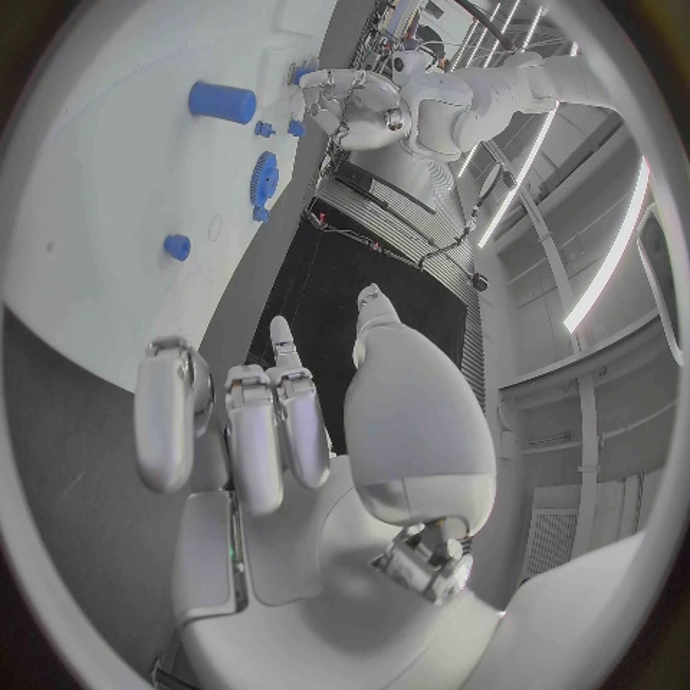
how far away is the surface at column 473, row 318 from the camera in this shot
It's about 1.645 meters away.
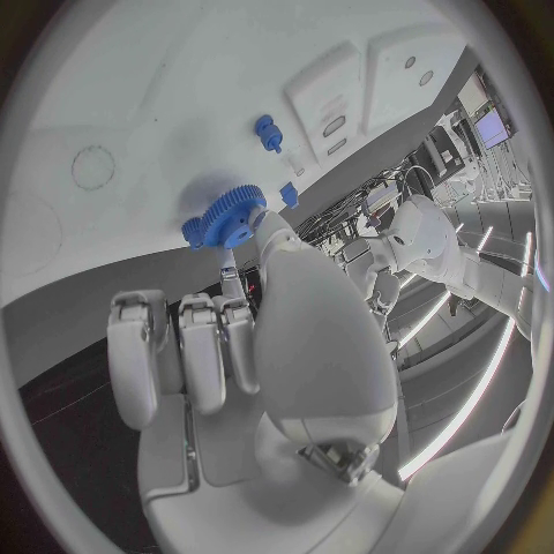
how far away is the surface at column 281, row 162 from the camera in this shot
It's about 0.138 meters away.
